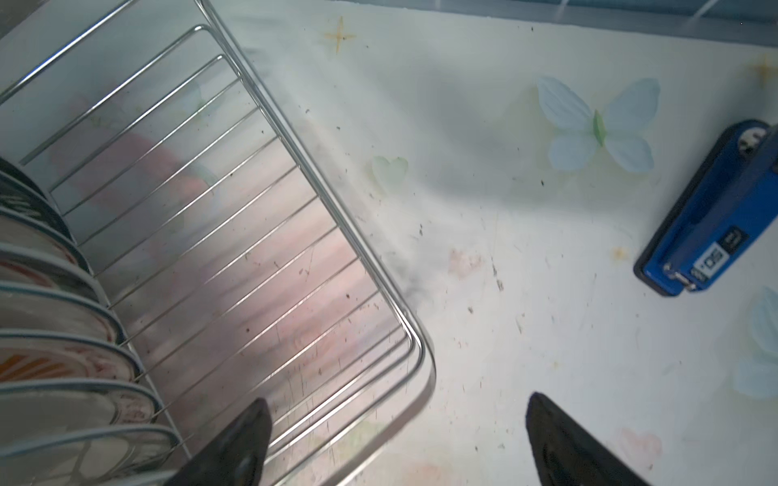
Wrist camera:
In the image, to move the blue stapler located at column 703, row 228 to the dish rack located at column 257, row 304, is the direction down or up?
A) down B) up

A

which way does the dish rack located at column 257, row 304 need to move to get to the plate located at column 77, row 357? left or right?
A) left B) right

A

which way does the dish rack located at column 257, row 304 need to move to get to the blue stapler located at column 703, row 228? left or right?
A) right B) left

A

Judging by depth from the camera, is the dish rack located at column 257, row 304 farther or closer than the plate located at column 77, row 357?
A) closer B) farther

B

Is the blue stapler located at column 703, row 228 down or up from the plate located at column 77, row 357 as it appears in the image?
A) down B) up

B

